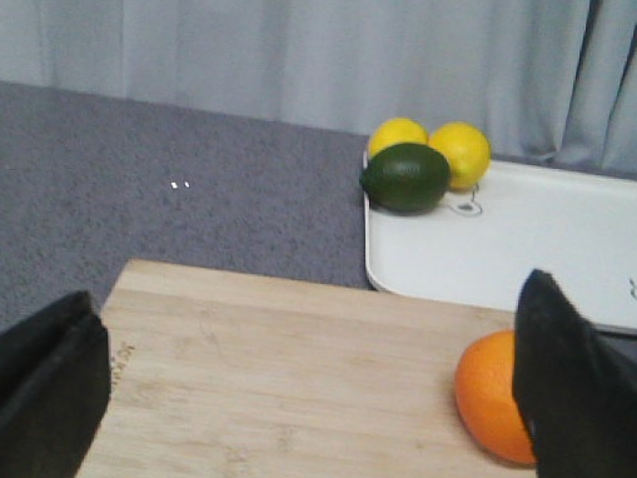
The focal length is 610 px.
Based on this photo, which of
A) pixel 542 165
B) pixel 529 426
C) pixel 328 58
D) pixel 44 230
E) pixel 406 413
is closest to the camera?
pixel 529 426

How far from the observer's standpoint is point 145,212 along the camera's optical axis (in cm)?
53.7

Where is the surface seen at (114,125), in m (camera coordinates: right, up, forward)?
(-0.222, 0.123, 0.667)

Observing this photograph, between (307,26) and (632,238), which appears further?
(307,26)

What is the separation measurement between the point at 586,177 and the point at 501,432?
448 mm

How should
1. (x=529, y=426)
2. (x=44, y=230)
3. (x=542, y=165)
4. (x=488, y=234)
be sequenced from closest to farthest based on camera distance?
(x=529, y=426) → (x=44, y=230) → (x=488, y=234) → (x=542, y=165)

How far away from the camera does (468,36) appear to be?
2.178 feet

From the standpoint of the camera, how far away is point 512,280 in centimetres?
52.6

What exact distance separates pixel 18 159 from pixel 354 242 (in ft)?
1.068

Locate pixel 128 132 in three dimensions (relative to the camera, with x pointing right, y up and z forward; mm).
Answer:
(-204, 115, 658)

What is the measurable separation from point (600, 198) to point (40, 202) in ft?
1.870

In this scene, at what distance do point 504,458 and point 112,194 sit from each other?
1.276ft

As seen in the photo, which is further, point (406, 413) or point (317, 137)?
point (317, 137)

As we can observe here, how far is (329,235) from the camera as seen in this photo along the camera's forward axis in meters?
0.545

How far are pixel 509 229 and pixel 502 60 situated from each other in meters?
0.212

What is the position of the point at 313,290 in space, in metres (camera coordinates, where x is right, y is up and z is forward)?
(-0.004, -0.038, 0.454)

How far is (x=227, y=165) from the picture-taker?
2.058 feet

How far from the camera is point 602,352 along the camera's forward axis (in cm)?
8.4

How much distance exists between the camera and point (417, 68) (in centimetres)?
69.1

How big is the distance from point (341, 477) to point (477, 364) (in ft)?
0.322

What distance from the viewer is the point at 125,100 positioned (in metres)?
0.723

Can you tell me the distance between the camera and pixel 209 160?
0.630 metres

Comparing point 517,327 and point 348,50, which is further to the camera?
point 348,50
